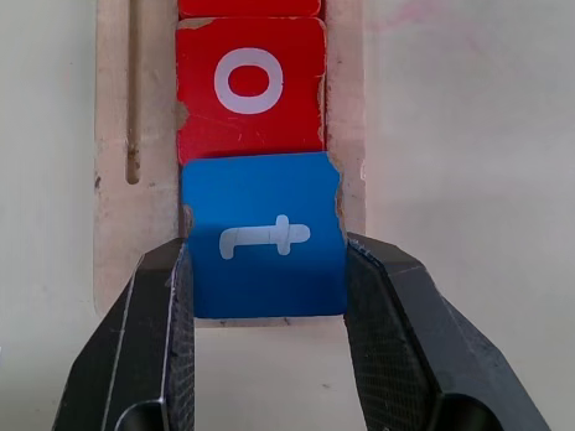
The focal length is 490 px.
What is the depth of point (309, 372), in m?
0.10
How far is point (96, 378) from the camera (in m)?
0.06
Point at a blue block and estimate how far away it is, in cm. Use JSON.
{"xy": [268, 245], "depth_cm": 9.0}
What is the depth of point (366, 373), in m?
0.08
